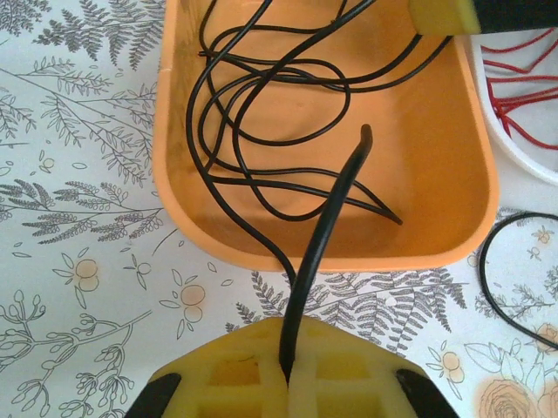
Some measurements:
How far away from the viewer does pixel (51, 347) sit in millimetres? Tell me briefly. About 165 mm.
Determine the distance from pixel (306, 34) to pixel (71, 229). Use millimetres. Tell me briefly. It comes to 210 mm.
Find the distance between pixel (411, 200) and the camera. Use millimetres. Tell me briefly. About 219 mm from the camera.
Tell me the distance from the viewpoint to pixel (306, 34). Use millimetres. Tell me briefly. 257 mm from the camera.
